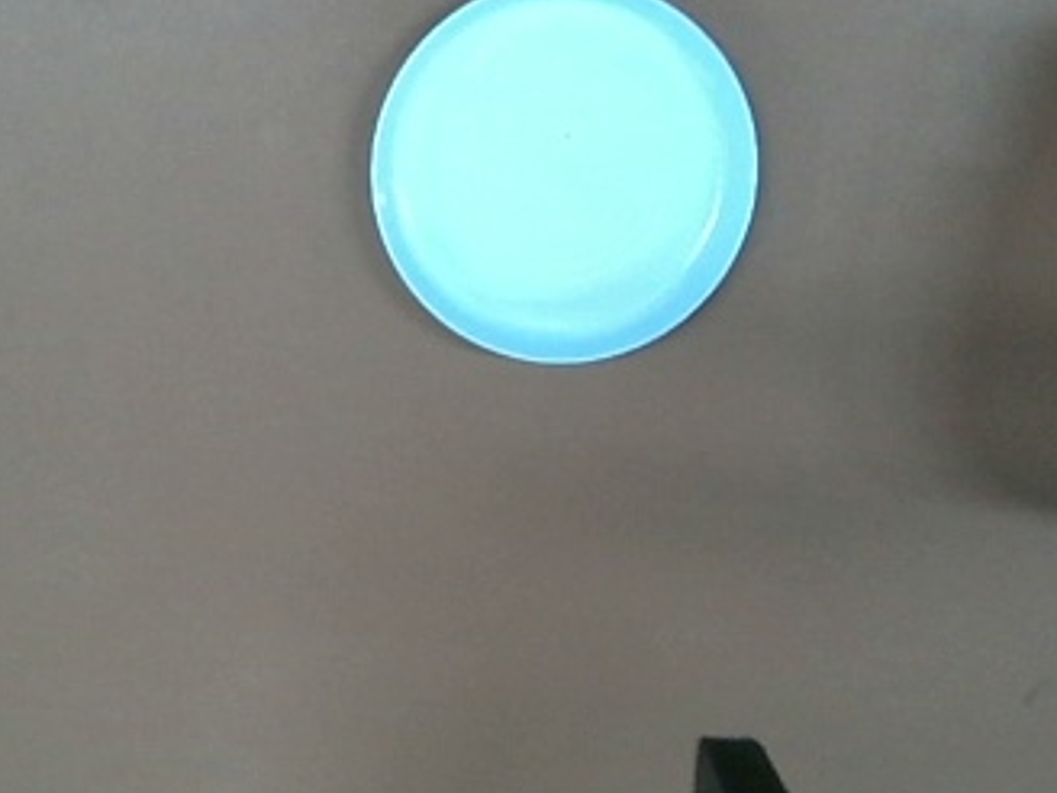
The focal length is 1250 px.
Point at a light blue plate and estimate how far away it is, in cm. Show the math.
Location: (568, 137)
Endpoints: (372, 169), (755, 169)
Size in pixels = 755 - 372 = 383 px
Real size ~ 18.6 cm
Distance = focal length * real size / size in pixels = 1250 * 18.6 / 383 = 60.7 cm
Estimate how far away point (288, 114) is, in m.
0.622
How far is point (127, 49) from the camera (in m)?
0.620
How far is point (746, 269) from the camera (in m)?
0.628
